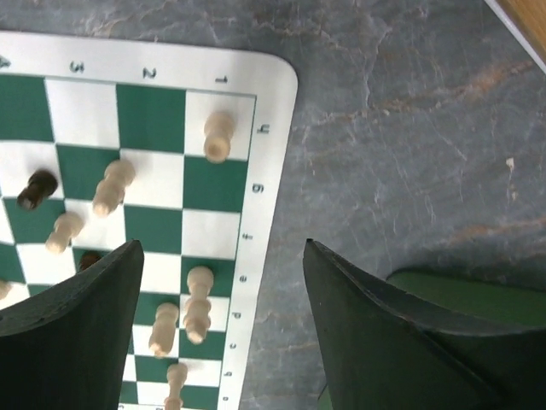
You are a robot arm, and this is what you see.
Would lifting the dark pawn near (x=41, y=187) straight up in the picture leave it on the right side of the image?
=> no
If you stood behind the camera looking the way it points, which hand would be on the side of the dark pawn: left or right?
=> left
